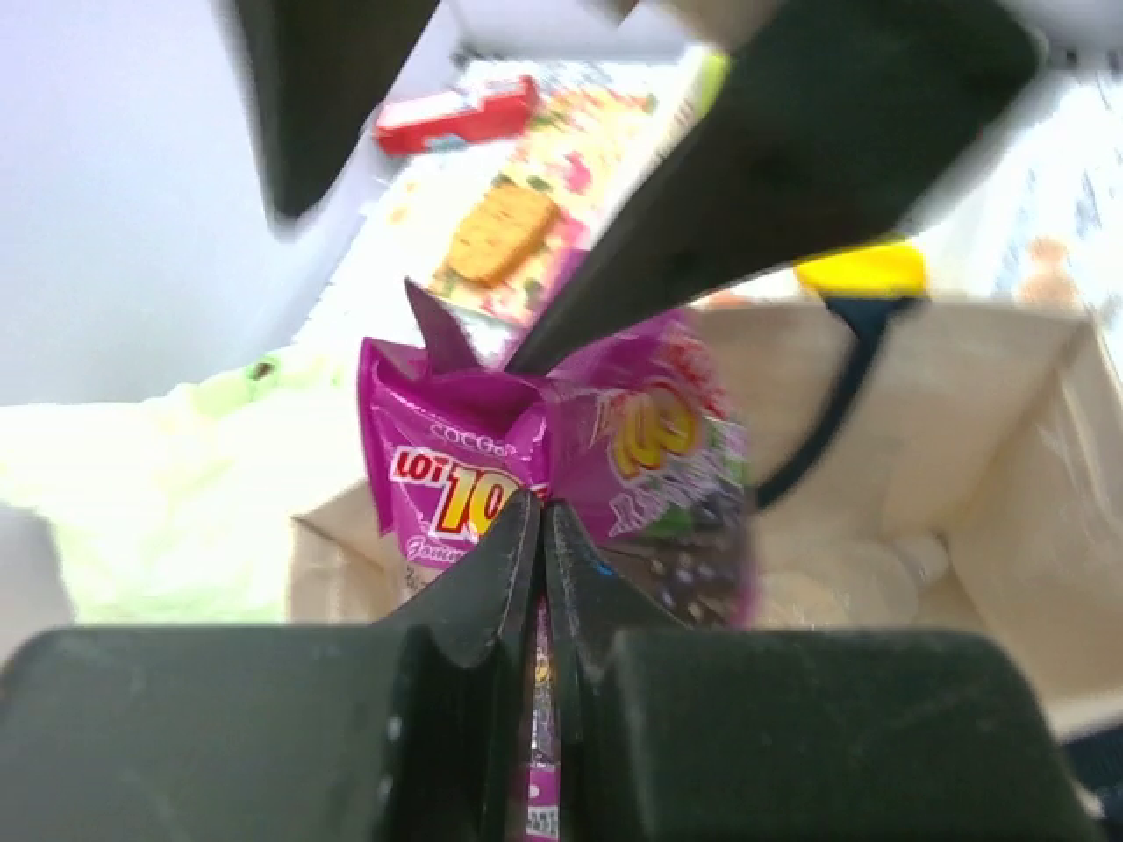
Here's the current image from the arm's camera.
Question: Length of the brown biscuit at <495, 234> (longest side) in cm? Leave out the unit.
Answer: 11.4

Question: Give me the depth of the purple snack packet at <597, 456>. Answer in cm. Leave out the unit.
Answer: 16.0

